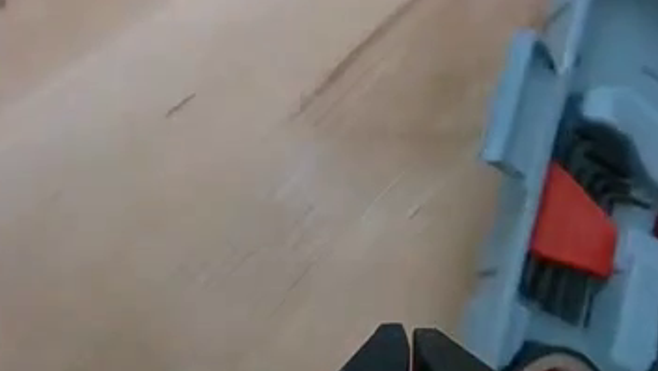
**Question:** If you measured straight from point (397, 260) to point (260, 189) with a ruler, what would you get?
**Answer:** My estimate is 4.5 centimetres.

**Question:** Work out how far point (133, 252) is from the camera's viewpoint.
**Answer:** That's 14.8 centimetres.

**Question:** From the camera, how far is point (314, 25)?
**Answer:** About 18.1 centimetres from the camera.

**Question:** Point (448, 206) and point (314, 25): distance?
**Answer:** That's roughly 6.7 centimetres.

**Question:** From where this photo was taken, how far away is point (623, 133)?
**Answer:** I'd say 19.2 centimetres.

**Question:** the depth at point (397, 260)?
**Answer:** I'd estimate 17.4 centimetres.

